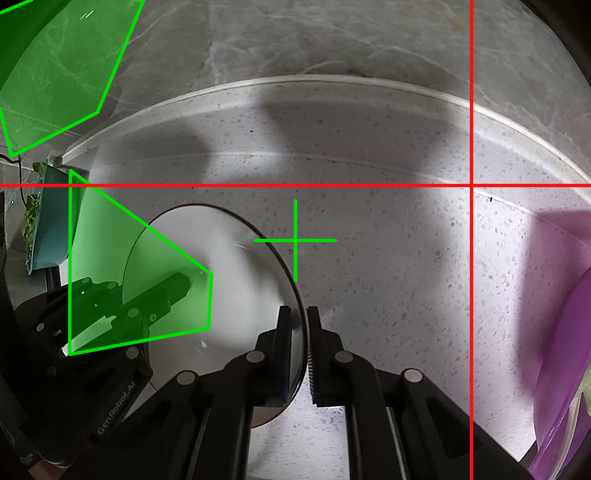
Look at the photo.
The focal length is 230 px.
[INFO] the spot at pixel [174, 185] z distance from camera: 7 inches
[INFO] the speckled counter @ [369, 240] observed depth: 5 inches
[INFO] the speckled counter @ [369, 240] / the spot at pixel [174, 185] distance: 7 inches
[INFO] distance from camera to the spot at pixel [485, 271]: 4 inches
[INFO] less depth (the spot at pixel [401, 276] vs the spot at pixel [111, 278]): the spot at pixel [401, 276]
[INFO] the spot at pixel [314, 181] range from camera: 5 inches
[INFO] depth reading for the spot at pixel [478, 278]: 4 inches
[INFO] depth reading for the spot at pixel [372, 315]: 5 inches
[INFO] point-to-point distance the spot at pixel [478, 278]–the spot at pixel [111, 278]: 14 inches
